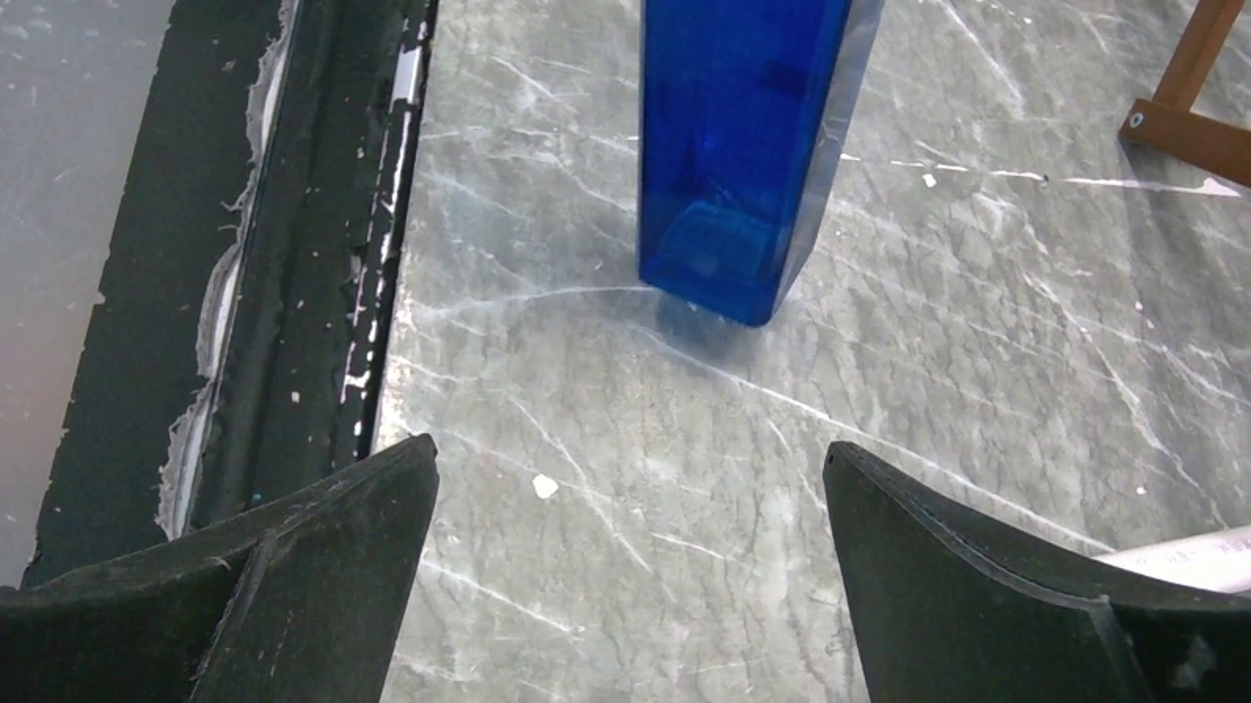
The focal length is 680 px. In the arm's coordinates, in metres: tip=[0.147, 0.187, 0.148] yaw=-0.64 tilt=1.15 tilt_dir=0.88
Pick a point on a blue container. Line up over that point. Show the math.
Blue container: at (754, 63)
Where the gripper would land: (605, 512)
Offset right in the image ≈ 0.034 m
Offset up in the image ≈ 0.110 m
Image right, in the arm's axes = (cos(yaw), sin(yaw)) = (cos(-0.64), sin(-0.64)) = (0.802, -0.597)
Image up, in the arm's axes = (-sin(yaw), cos(yaw)) = (0.597, 0.802)
Move = offset right × image right + offset up × image up = 0.034 × (0.802, -0.597) + 0.110 × (0.597, 0.802) = (0.093, 0.068) m
New position = tip + move = (0.147, 0.187) + (0.093, 0.068) = (0.240, 0.255) m
Length of the move = √(0.093² + 0.068²) = 0.115 m
Lined up already (within 0.02 m)? 0.115 ≥ 0.02, so no
